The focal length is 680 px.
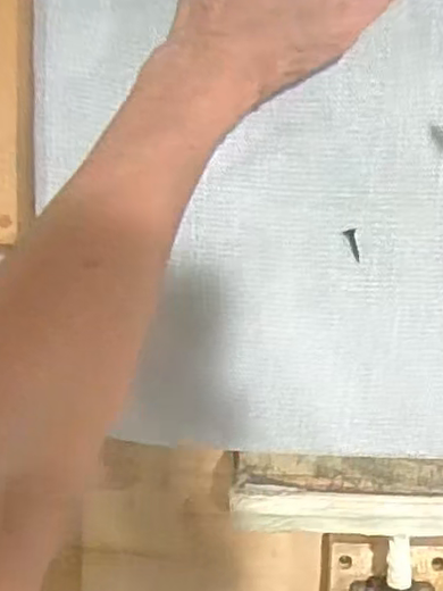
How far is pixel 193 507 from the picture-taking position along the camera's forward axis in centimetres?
48.3

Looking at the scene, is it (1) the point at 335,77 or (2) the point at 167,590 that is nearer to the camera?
(1) the point at 335,77

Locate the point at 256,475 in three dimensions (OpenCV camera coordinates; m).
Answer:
(0.021, 0.111, 0.412)

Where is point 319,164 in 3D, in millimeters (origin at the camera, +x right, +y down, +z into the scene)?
(55, -73, 387)

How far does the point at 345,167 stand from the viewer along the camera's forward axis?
38.5 centimetres

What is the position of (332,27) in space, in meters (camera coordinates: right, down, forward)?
(0.057, -0.135, 0.357)

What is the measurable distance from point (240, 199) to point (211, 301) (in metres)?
0.060

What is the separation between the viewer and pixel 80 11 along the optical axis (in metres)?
0.409

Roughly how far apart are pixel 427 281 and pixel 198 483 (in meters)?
0.220

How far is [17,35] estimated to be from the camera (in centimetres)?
41.5

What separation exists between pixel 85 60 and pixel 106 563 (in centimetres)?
33.7

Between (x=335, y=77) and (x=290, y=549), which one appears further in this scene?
(x=290, y=549)

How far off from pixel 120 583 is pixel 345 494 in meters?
0.199

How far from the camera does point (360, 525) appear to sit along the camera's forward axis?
1.277 feet

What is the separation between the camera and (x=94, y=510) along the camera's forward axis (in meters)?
0.486

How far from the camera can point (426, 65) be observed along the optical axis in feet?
1.253

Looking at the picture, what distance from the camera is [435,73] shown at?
382 millimetres

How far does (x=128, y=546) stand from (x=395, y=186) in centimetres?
31.1

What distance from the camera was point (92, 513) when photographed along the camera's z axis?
0.486m

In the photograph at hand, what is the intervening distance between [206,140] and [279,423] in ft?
0.550
